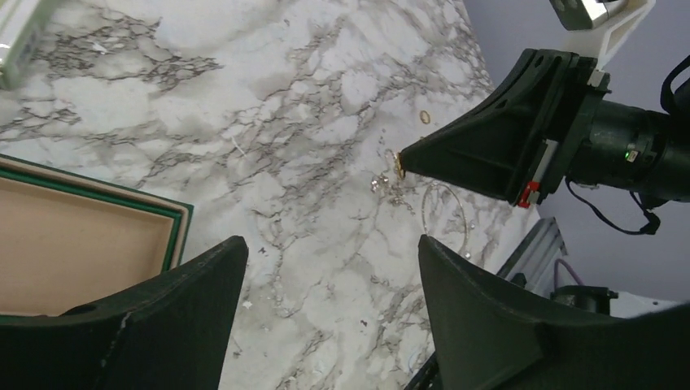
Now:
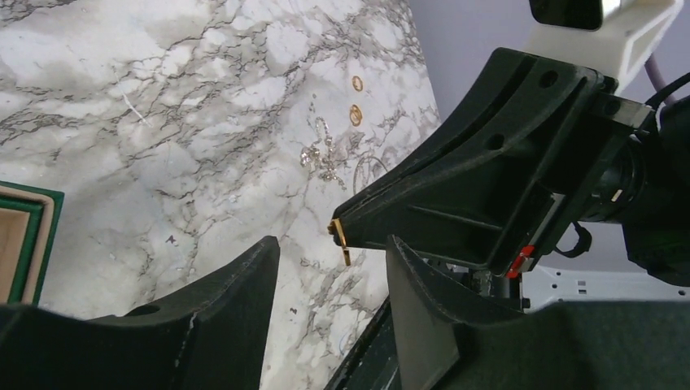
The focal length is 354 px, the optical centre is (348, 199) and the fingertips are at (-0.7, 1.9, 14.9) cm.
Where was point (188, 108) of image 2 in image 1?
[277, 145]
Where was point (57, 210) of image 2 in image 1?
[189, 218]
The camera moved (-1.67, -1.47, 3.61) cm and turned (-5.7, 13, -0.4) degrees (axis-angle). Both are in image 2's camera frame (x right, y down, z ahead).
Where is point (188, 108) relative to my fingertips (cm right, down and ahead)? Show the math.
Same point in image 1: (277, 145)
Lens distortion: small
Corrected for the turn = (277, 145) rotated by (5.7, -13, 0.4) degrees = (186, 102)
Parallax in y = 102 - 108 = -6 px, too small to triangulate
Depth by eye ≈ 27.2 cm
Right of the camera = (x - centre x) · depth / focal length = (188 - 348) · 27.2 / 354 = -12.3 cm
Down from the camera = (y - centre y) · depth / focal length = (108 - 199) · 27.2 / 354 = -7.0 cm
From the fingertips = (right, down, depth) - fingertips = (-12.3, -7.0, 27.2) - (-0.7, 1.9, 14.9) = (-11.6, -8.9, 12.3) cm
Would closing now pinch that exact spot? no
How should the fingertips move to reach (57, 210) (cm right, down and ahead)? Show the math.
Same point in image 1: (189, 218)
Lens distortion: small
Corrected for the turn = (189, 218) rotated by (5.7, -13, 0.4) degrees = (79, 181)
Parallax in y = 181 - 210 = -29 px
Pixels from centre = 181 - 199 = -18 px
Depth = (focal length · move down - pixels from centre · move ahead) / parallax = (354 · (-1.47) - (-18) · 3.61) / (-29) = (-520.38 - (-64.98)) / (-29) = -455.4 / (-29) = 15.7 cm
Right of the camera ≈ -13.1 cm
Down from the camera ≈ 0.5 cm
From the fingertips = (right, down, depth) - fingertips = (-13.1, 0.5, 15.7) - (-0.7, 1.9, 14.9) = (-12.4, -1.4, 0.8) cm
Would closing now pinch that exact spot? no
